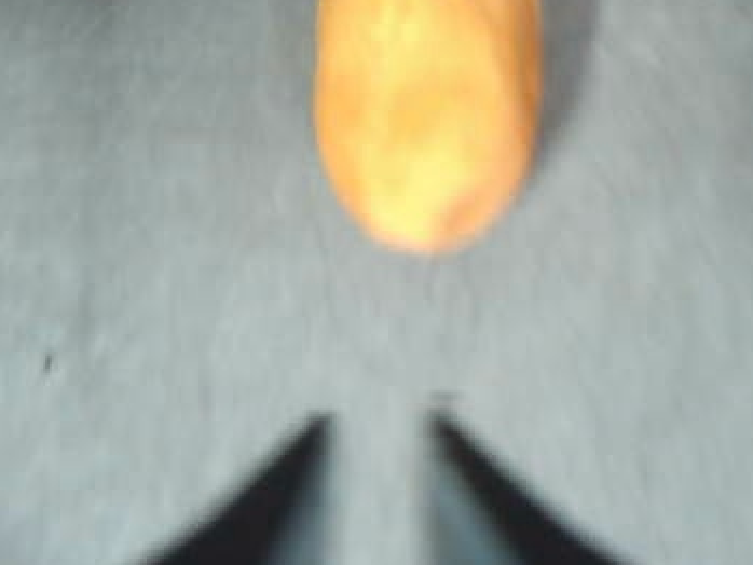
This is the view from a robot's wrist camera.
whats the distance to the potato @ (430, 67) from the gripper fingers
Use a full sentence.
The separation between the fingertips and the potato @ (430, 67) measures 124 mm.
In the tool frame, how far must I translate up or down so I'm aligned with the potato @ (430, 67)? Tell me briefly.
It's 27 mm up.
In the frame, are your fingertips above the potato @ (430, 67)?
No.
